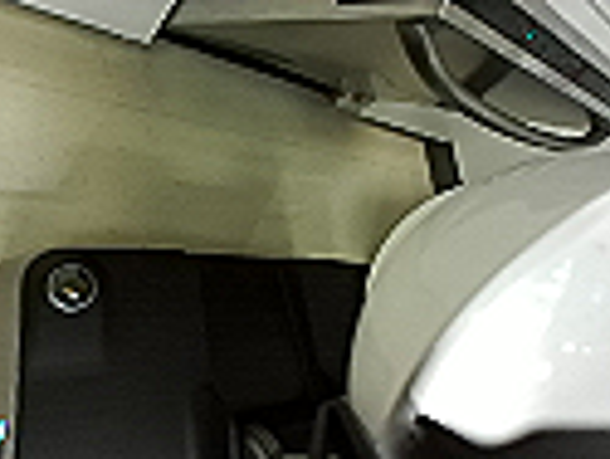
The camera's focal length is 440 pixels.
Question: Depth estimate for the surface at (441, 363), please. Round it.
Answer: The depth at the surface at (441, 363) is 6 inches.

Question: Find the distance between the surface at (373, 187) and the camera. Round it.
Answer: Relative to the camera, the surface at (373, 187) sits at a depth of 52 inches.

Question: Please determine how far apart the surface at (21, 339) and the surface at (373, 187) are. Round it.
Answer: The surface at (21, 339) and the surface at (373, 187) sit about 40 inches from each other.

Question: What is the distance between the surface at (212, 407) and the surface at (363, 139), measured point to point? Round it.
Answer: The surface at (212, 407) and the surface at (363, 139) sit about 40 inches from each other.

Question: Which has more distance from the camera: the surface at (363, 139) or the surface at (21, 339)?
Answer: Out of the surface at (21, 339) and the surface at (363, 139), the one further from the camera is the surface at (363, 139).

